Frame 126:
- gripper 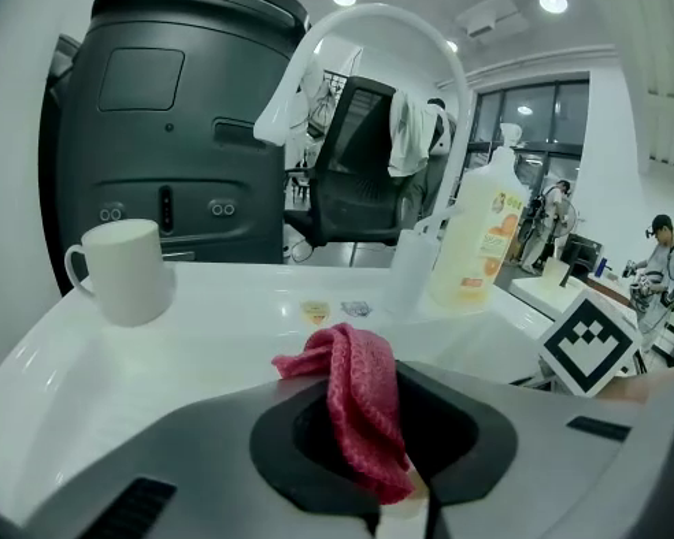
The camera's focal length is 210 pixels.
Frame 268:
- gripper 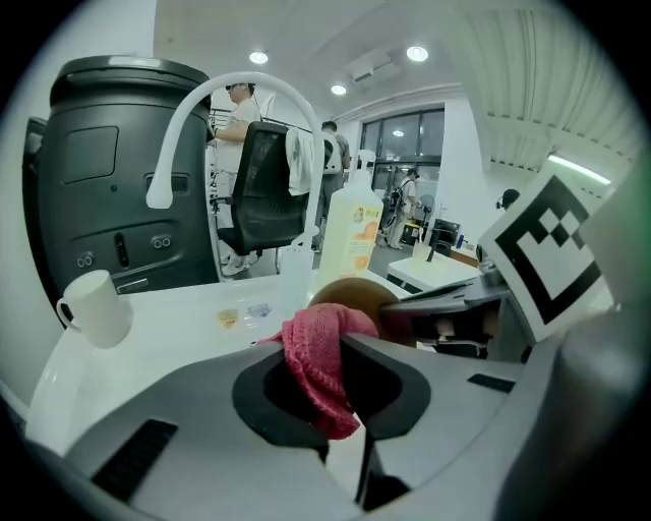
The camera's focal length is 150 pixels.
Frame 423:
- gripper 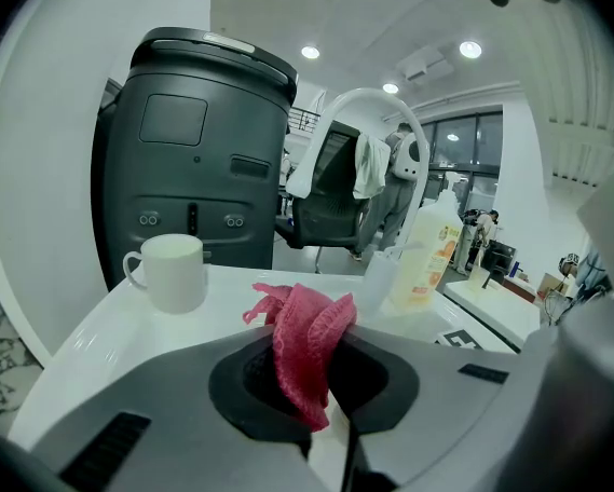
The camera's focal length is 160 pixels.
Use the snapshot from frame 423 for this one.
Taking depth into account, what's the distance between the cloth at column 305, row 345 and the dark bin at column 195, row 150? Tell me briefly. Somewhere around 46.6 centimetres.
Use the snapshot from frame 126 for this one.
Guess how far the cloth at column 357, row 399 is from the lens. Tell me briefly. Estimated at 7.6 centimetres.
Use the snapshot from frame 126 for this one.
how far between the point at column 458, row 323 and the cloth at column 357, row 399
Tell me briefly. Around 28.7 centimetres.
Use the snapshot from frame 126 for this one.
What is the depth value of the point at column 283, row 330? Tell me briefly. The point at column 283, row 330 sits about 23.3 centimetres away.
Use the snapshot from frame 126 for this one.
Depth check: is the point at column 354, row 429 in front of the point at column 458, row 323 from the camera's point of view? yep
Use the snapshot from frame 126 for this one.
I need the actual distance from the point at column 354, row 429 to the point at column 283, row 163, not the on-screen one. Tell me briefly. roughly 57.0 centimetres
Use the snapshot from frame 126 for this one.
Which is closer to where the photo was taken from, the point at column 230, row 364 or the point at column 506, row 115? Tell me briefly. Pretty sure it's the point at column 230, row 364.
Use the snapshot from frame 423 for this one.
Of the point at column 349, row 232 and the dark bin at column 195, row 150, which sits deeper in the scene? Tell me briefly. The point at column 349, row 232 is further.
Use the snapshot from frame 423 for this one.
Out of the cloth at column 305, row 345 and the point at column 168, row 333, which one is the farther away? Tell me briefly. I'd go with the point at column 168, row 333.
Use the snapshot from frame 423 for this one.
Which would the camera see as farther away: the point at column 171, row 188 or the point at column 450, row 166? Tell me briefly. The point at column 450, row 166 is deeper.
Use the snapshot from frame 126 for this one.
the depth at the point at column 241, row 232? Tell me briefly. Its depth is about 48.1 centimetres.
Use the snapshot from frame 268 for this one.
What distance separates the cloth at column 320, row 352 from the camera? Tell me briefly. Looks like 8.2 centimetres.
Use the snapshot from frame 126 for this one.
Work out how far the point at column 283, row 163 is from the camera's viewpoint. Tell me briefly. It's roughly 50.5 centimetres from the lens.
